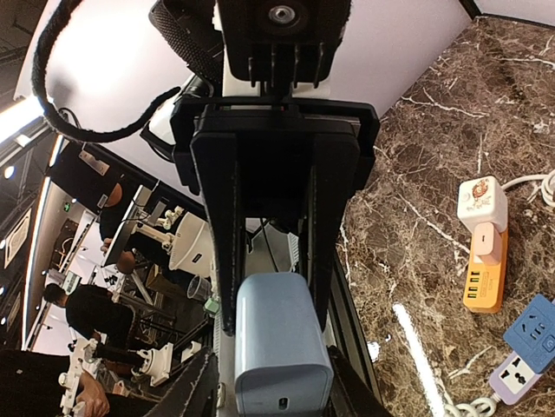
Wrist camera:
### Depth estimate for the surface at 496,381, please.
0.230 metres.

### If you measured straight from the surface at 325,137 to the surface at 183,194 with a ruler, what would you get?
0.834 metres.

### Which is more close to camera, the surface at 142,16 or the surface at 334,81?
The surface at 142,16.

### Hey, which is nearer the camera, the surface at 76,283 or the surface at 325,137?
The surface at 325,137.

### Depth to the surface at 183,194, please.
0.901 metres.

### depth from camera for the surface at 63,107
0.688 metres.

